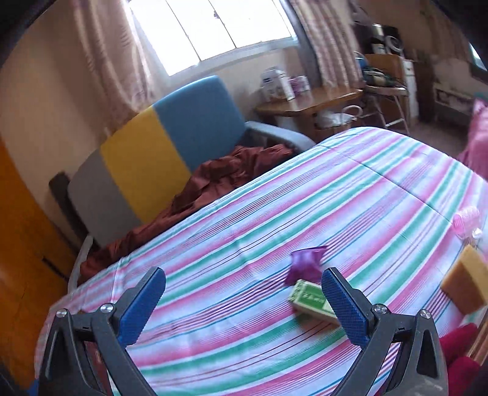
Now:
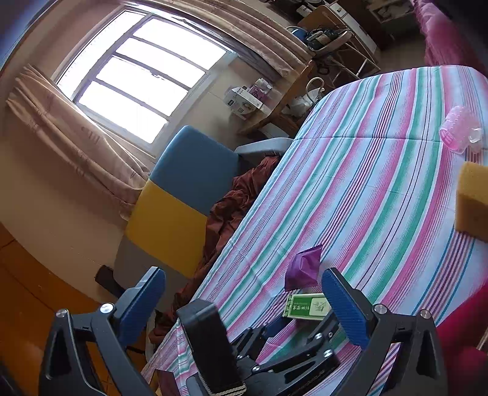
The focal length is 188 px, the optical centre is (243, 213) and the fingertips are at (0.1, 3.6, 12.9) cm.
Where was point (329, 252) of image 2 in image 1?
[332, 259]
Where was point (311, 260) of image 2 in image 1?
[317, 258]
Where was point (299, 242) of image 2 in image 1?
[303, 237]
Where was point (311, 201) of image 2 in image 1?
[325, 206]
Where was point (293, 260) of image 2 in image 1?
[300, 251]
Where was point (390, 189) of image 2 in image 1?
[400, 233]
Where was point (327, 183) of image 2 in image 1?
[345, 199]
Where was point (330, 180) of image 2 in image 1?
[348, 198]
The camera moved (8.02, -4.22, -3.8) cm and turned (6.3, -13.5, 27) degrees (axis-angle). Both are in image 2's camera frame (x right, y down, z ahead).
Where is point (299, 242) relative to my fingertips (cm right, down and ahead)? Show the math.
In image 1: (303, 237)
Lens distortion: small
With the camera's turn undone = (303, 237) rotated by (-6.3, 13.5, -27) degrees = (367, 216)
Disparity in x = 367 - 299 = 68 px
Pixels from centre = 367 - 243 = 124 px
Depth = (focal length × move right - pixels from centre × move ahead) / disparity = (188 × 8.02 - 124 × (-3.8)) / 68 = (1507.76 - (-471.2)) / 68 = 1978.96 / 68 = 29.1 cm
Right of the camera ≈ 9.2 cm
Down from the camera ≈ 4.6 cm
Offset = (right, down, depth) - fingertips = (9.2, 4.6, 29.1) - (0.1, 3.6, 12.9) = (9.1, 1.0, 16.2) cm
Would closing now pinch that exact spot? no
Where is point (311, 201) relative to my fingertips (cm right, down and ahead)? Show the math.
In image 1: (325, 206)
Lens distortion: small
With the camera's turn undone = (325, 206) rotated by (-6.3, 13.5, -27) degrees = (373, 174)
Disparity in x = 373 - 311 = 62 px
Pixels from centre = 373 - 243 = 130 px
Depth = (focal length × move right - pixels from centre × move ahead) / disparity = (188 × 8.02 - 130 × (-3.8)) / 62 = (1507.76 - (-494)) / 62 = 2001.76 / 62 = 32.3 cm
Right of the camera ≈ 12.4 cm
Down from the camera ≈ -2.1 cm
Offset = (right, down, depth) - fingertips = (12.4, -2.1, 32.3) - (0.1, 3.6, 12.9) = (12.3, -5.7, 19.4) cm
Would closing now pinch that exact spot? no
